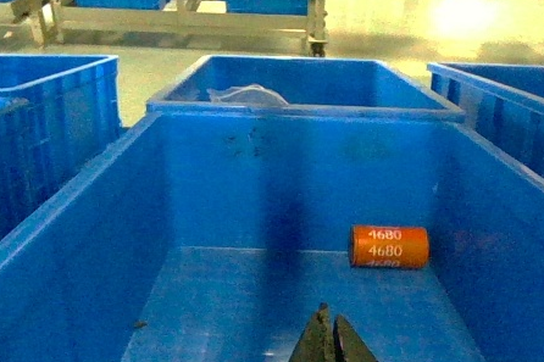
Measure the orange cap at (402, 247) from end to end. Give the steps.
Actual size ~ 8.3 cm
Endpoints: (351, 246), (430, 248)
Size in pixels = sqrt((430 - 351)**2 + (248 - 246)**2) = 79 px
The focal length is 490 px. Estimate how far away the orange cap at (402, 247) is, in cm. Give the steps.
Depth = focal length * actual size / size in pixels = 490 * 8.3 / 79 = 51.5 cm
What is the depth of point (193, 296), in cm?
48.3
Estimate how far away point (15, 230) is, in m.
0.252
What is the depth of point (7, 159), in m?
0.522
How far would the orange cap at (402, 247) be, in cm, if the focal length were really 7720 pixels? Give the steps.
Depth = focal length * actual size / size in pixels = 7720 * 8.3 / 79 = 811.1 cm
